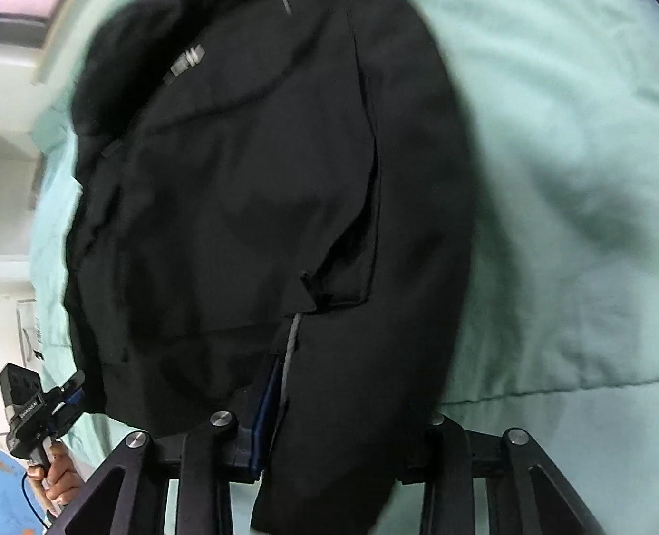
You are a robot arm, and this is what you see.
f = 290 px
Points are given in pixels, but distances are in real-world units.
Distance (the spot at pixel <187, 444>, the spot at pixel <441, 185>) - 11cm
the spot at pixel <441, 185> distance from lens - 9cm
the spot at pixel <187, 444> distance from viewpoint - 6cm
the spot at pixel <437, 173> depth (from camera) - 9cm
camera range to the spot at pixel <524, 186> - 8cm
